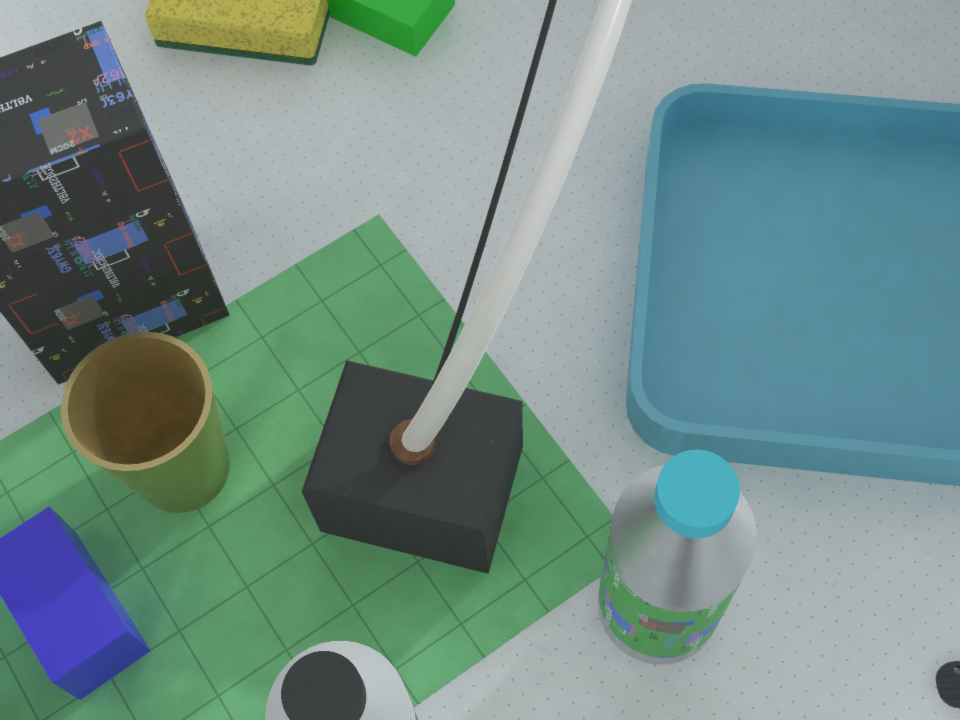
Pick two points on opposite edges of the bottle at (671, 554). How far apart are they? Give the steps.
True size ≈ 5.5 cm
Edges: (611, 524), (737, 587)
Apparent size = √((737 − 611)² + (587 − 524)²) = 141 px
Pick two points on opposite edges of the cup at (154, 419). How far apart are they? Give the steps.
True size ≈ 6.6 cm
Edges: (114, 478), (199, 356)
Apparent size = √((199 − 114)² + (478 − 356)²) = 149 px
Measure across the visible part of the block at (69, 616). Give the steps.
True size ≈ 8.3 cm
Edges: (14, 529), (109, 679)
Apparent size = √((109 − 14)² + (679 − 529)²) = 178 px
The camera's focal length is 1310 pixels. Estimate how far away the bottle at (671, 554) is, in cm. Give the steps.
Depth = focal length × true size / apparent size = 1310 × 5.5 / 141 = 51.1 cm
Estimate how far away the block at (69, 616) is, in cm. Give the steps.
Depth = focal length × true size / apparent size = 1310 × 8.3 / 178 = 61.1 cm
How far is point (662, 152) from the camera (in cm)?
73.3
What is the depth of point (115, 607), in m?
0.60
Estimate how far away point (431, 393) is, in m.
0.56
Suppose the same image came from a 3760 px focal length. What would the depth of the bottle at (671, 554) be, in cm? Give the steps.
Depth = focal length × true size / apparent size = 3760 × 5.5 / 141 = 146.7 cm
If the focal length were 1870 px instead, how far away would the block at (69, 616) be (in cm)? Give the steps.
Depth = focal length × true size / apparent size = 1870 × 8.3 / 178 = 87.2 cm
